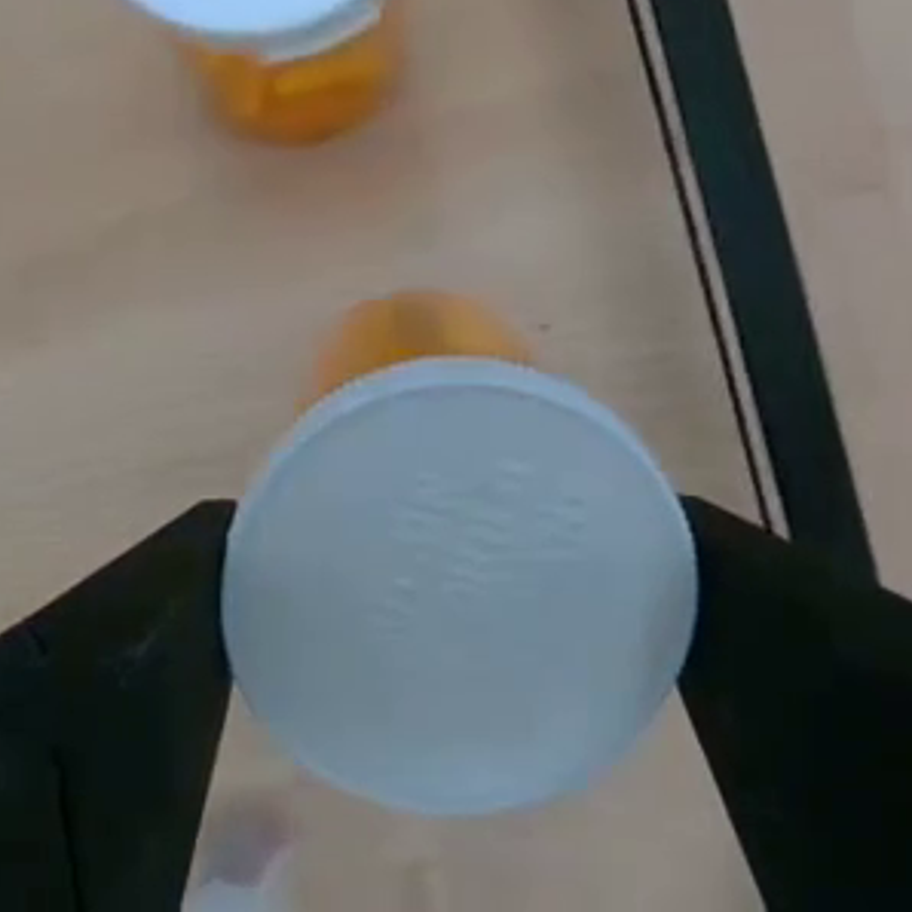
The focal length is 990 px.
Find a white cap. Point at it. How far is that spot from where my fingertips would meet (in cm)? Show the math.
Where the fingertips would meet: at (440, 533), depth ≈ 10.9 cm
White cap: at (460, 586), depth ≈ 8.5 cm
Forward = object depth − fingertip depth = 8.5 − 10.9 = -2.4 cm
Right of the fingertips ≈ -0.1 cm
Down from the fingertips ≈ 0.1 cm
Total distance = √(forward² + right² + down²) = √((-2.4)² + (-0.1)² + 0.1²) = 2.4 cm
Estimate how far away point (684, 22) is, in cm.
15.1
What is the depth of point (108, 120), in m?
0.18
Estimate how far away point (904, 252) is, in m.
0.32
